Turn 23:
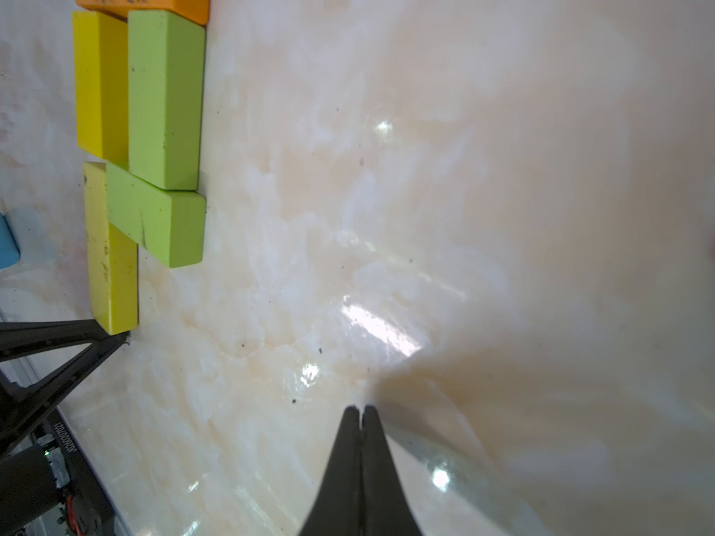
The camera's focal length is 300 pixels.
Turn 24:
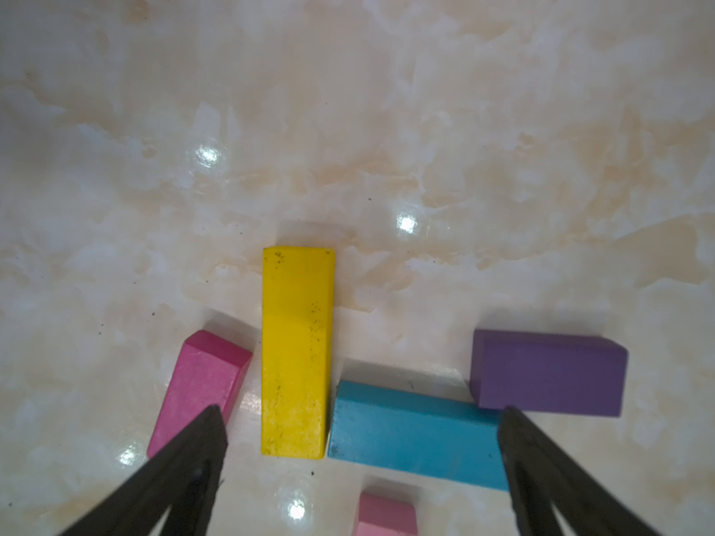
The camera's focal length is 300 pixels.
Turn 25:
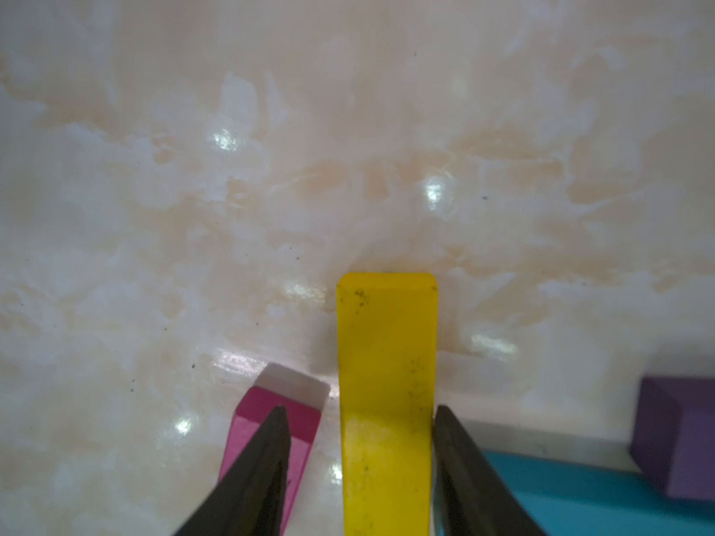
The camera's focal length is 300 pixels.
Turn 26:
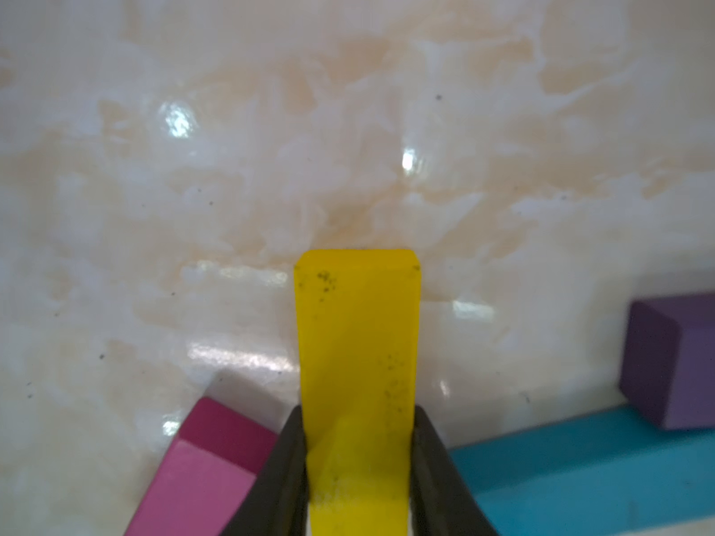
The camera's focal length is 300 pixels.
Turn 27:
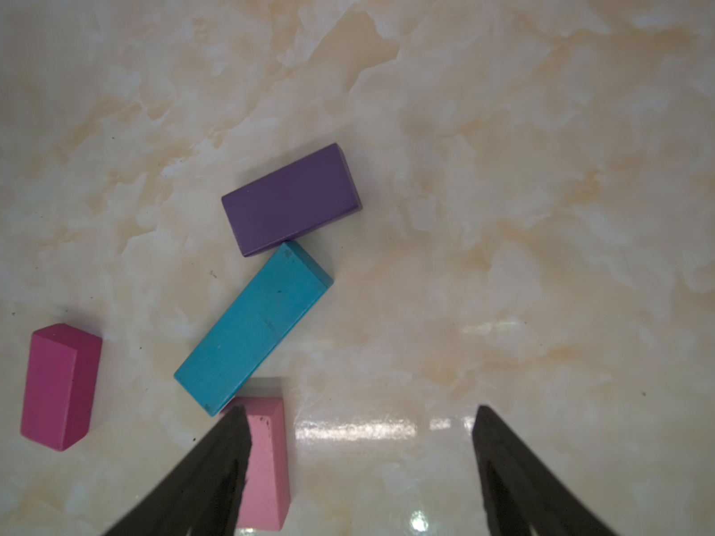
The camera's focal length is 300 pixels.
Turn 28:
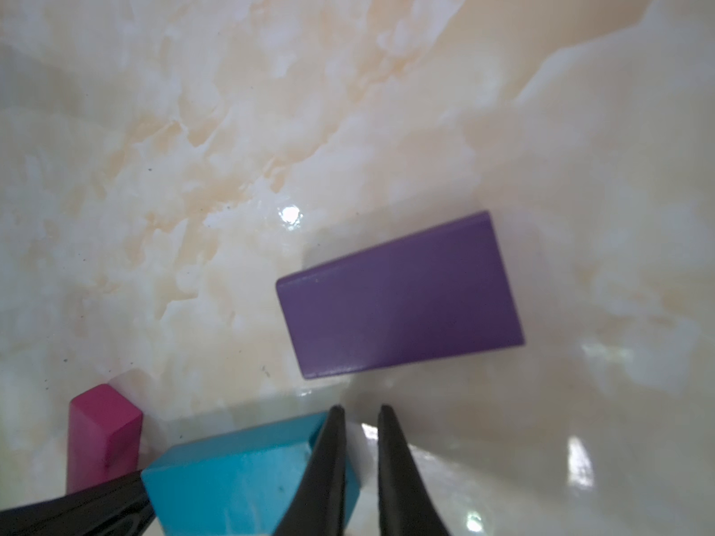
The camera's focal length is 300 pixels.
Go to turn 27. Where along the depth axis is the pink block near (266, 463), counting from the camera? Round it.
15 centimeters
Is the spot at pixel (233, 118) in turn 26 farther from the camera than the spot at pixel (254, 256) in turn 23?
no
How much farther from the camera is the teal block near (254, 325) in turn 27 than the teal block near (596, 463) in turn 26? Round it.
7 centimeters
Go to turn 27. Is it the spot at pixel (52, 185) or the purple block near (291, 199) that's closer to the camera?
the purple block near (291, 199)
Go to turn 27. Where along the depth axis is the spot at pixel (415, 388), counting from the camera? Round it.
16 centimeters
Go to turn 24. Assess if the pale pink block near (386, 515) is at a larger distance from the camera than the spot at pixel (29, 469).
no
